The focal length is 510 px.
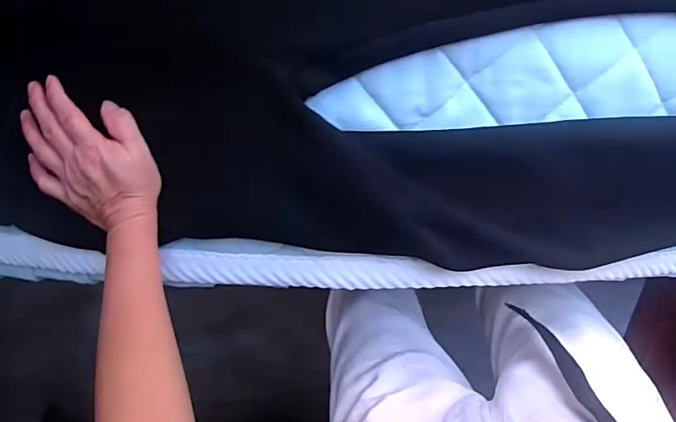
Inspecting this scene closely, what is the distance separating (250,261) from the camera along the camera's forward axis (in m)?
0.46

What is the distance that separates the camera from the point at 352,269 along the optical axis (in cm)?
47.1

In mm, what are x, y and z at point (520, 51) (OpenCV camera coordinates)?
(141, -130, 377)

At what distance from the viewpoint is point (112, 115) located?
388 mm

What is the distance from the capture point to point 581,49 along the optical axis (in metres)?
0.37

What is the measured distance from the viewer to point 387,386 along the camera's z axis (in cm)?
52.5

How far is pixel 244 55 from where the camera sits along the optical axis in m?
0.36

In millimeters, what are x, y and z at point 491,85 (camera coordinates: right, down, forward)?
(122, -104, 397)

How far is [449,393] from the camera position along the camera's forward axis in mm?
516

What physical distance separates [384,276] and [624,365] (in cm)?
28.3

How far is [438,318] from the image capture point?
84.9 cm

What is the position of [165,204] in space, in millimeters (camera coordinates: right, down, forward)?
(-150, -6, 419)

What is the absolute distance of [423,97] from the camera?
40.1 centimetres
